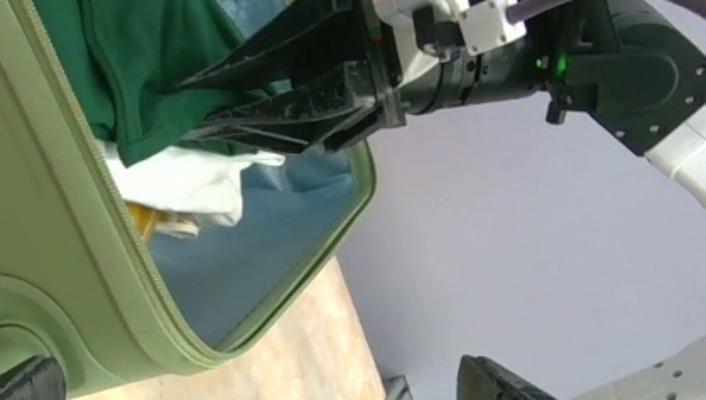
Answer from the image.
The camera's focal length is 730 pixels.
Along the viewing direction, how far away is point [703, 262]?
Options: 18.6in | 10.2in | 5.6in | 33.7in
33.7in

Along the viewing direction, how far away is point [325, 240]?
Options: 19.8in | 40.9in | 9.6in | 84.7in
19.8in

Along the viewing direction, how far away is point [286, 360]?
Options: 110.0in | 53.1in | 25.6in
25.6in

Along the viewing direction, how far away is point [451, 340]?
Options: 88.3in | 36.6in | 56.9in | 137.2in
36.6in

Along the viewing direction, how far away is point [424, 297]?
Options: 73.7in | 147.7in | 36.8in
36.8in

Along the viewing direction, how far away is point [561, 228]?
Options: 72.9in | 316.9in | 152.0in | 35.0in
35.0in

